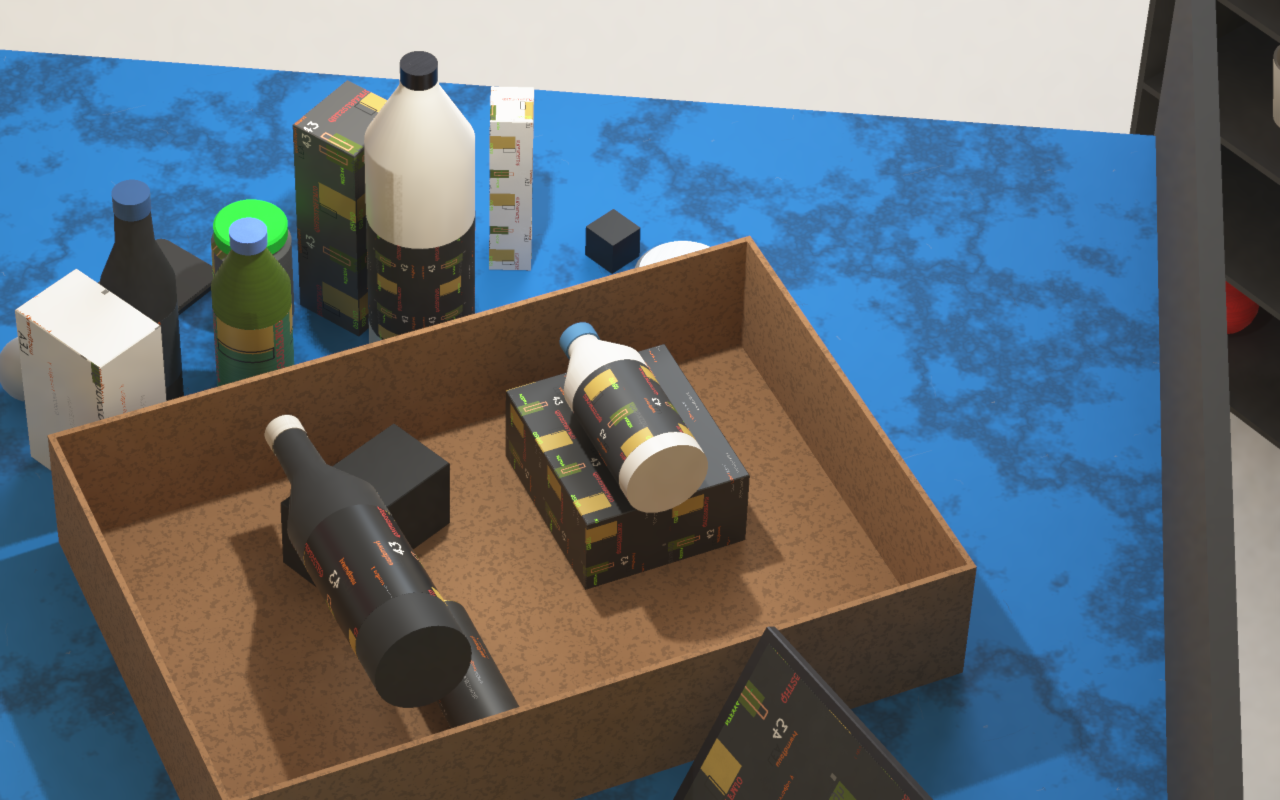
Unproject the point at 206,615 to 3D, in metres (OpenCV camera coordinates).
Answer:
(-0.338, 0.168, 3.112)

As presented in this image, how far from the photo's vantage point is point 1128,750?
9.994 feet

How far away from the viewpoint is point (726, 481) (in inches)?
123.12

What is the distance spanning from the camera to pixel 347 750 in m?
3.019

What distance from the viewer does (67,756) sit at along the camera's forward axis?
3.011 m

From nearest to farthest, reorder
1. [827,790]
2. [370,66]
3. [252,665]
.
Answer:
[827,790] < [252,665] < [370,66]

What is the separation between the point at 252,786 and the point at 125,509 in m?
0.293

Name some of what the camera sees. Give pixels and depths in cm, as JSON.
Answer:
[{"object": "box", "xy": [84, 359], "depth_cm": 308.3}]

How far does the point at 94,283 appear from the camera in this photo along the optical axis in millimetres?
3141

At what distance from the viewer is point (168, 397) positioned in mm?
3246

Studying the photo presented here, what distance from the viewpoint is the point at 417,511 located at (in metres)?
3.142

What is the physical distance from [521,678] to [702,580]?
0.578 feet

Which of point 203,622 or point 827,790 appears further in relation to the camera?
point 203,622

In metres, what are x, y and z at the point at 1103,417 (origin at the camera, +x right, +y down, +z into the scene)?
(0.383, 0.014, 3.302)

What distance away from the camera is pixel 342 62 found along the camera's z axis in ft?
16.066

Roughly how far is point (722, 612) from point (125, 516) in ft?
1.577

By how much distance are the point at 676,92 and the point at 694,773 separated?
6.693 feet

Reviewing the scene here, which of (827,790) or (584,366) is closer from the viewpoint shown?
(827,790)
